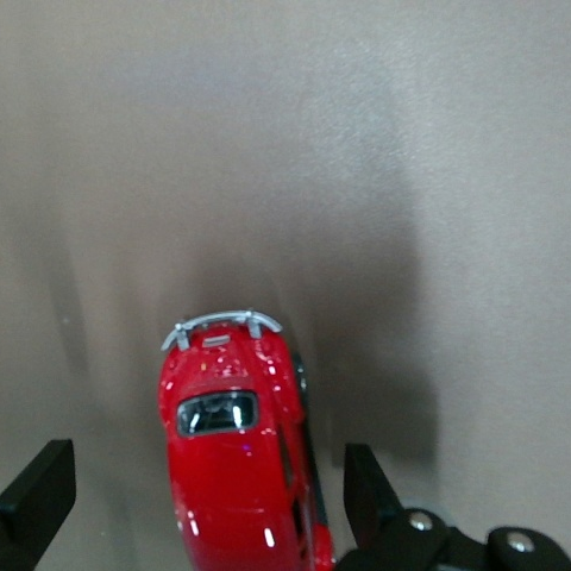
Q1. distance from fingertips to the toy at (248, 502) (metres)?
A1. roughly 0.041 m

